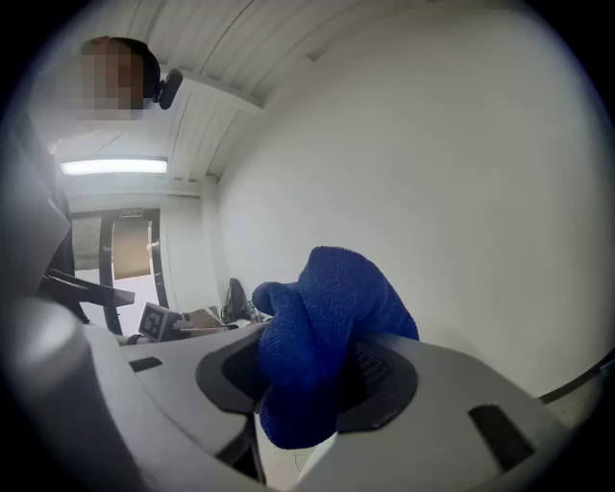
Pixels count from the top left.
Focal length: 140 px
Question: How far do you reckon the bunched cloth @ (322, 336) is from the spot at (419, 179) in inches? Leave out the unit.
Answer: 25.7

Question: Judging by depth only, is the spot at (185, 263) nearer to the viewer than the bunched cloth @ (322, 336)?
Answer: No.

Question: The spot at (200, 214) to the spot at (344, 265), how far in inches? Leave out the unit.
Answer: 92.3

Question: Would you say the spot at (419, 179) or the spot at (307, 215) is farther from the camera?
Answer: spot at (307, 215)

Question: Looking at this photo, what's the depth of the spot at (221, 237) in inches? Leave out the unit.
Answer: 66.8

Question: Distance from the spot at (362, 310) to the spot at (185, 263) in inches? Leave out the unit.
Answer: 84.0

